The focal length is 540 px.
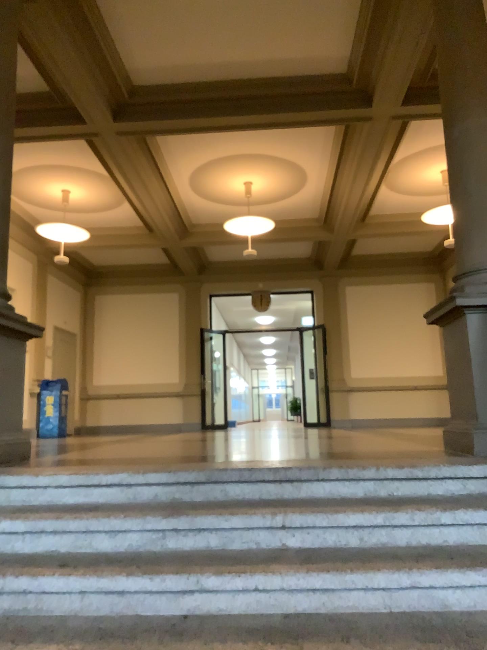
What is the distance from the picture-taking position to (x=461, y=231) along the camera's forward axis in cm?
332

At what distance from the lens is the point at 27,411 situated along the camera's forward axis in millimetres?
3555

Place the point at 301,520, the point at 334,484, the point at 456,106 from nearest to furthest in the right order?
1. the point at 301,520
2. the point at 334,484
3. the point at 456,106

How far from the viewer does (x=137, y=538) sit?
2.35m

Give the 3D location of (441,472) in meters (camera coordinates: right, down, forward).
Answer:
(0.96, 0.74, 2.62)

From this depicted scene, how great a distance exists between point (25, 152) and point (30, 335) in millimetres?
1604

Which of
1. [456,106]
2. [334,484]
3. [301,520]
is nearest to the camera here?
[301,520]

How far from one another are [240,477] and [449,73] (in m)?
2.90

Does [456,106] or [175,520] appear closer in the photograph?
[175,520]

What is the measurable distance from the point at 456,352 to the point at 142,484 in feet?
6.82

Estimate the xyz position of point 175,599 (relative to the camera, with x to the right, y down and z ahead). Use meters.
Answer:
(-0.25, 1.03, 1.99)

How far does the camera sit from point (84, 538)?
7.75ft

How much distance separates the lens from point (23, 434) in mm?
3479

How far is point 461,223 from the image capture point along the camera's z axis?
10.9 ft

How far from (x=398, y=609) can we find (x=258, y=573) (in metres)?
0.51

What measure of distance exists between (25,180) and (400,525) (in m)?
3.92

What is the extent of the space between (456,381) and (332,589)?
6.13ft

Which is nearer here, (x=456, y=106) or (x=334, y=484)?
(x=334, y=484)

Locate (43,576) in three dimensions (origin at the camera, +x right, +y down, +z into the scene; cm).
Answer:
(-75, 97, 205)

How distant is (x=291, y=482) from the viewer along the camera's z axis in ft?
8.57

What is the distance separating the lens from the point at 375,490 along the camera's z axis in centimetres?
255

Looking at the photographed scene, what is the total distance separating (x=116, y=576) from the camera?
2.05 metres
